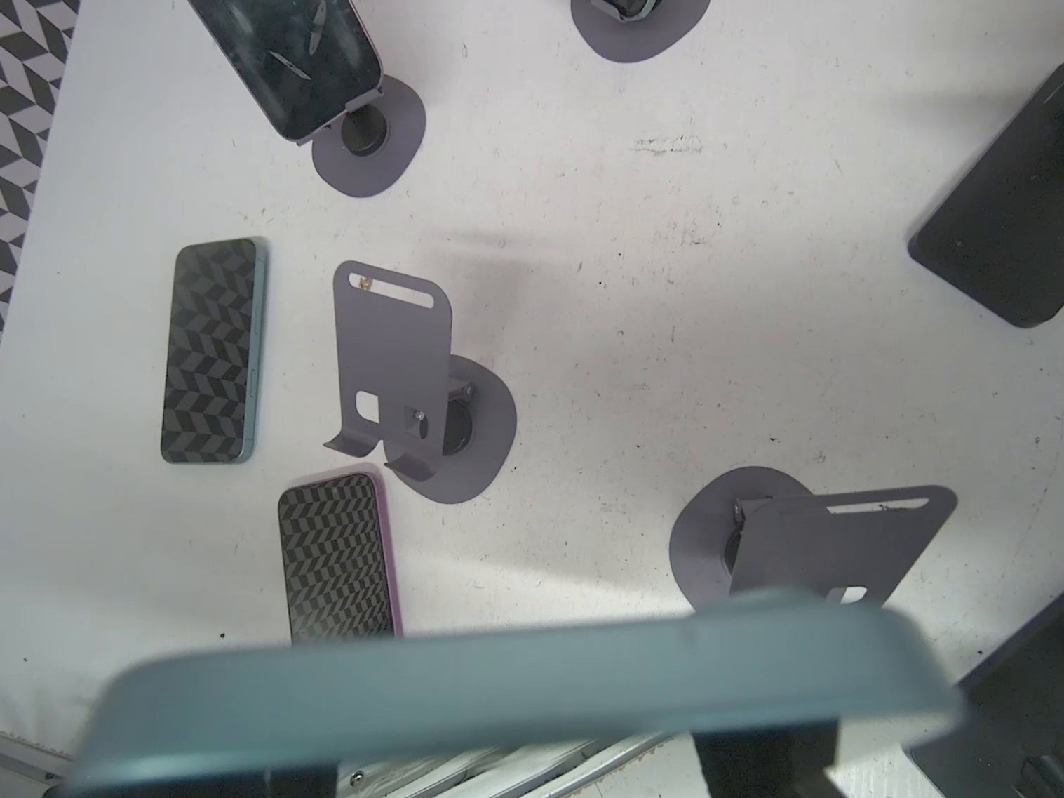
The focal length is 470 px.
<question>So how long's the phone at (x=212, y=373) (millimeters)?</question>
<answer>152 mm.</answer>
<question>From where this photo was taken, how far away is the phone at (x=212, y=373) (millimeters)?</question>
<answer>336 mm.</answer>
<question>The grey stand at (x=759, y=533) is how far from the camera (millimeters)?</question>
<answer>155 mm.</answer>
